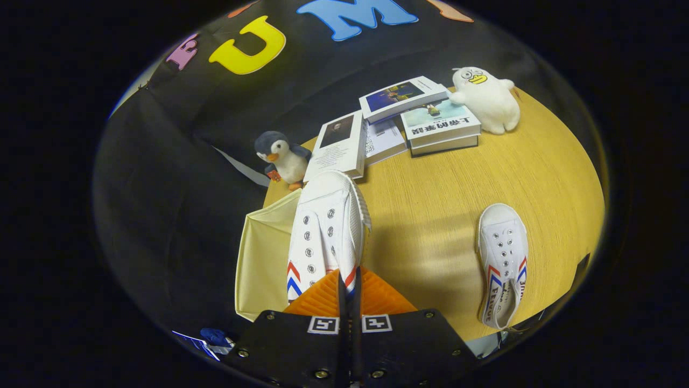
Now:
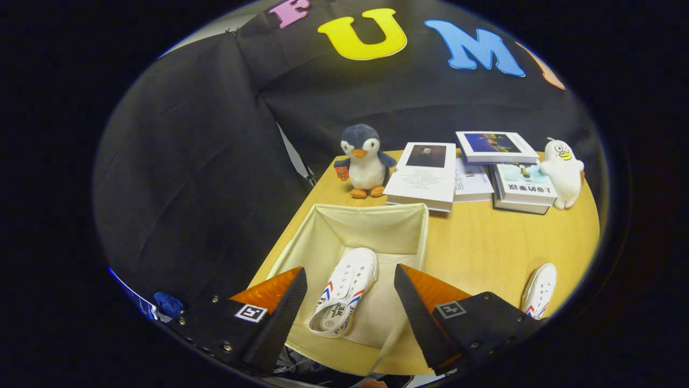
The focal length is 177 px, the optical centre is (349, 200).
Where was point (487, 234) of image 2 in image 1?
[410, 186]
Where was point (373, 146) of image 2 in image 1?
[280, 146]
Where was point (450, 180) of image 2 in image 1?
[354, 147]
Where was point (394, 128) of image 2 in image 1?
[312, 116]
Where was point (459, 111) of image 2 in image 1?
[361, 76]
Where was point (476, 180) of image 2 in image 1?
[386, 136]
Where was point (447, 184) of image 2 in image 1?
[351, 152]
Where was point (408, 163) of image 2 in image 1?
[321, 145]
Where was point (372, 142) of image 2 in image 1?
[277, 144]
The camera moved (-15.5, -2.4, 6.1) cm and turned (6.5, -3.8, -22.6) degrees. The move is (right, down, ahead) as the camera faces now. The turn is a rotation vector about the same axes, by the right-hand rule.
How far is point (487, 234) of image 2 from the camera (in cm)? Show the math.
Match in image 1: (410, 186)
Lens distortion: too large to triangulate
Depth: about 29.6 cm
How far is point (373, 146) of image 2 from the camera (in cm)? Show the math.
Match in image 1: (280, 146)
Lens distortion: too large to triangulate
Depth: about 43.0 cm
